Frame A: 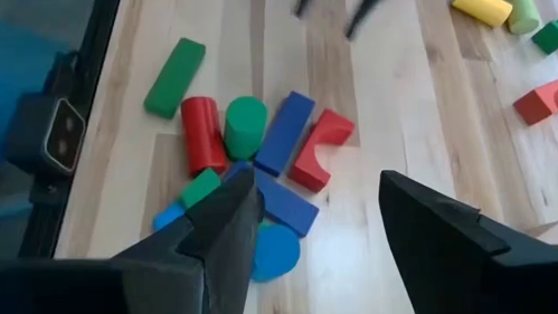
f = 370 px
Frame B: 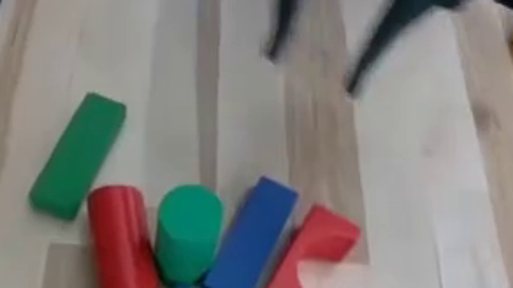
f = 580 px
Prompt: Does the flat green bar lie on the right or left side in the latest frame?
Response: left

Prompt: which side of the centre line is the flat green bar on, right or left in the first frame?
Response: left

